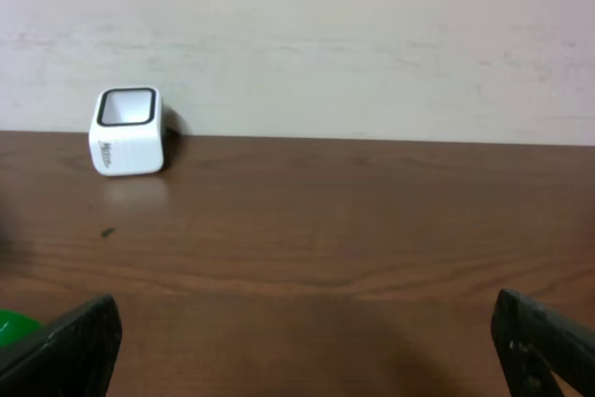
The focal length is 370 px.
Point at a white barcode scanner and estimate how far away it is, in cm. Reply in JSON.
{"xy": [127, 124], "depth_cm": 47.7}
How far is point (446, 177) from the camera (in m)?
0.503
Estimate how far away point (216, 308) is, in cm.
30.5
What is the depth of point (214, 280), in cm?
33.3
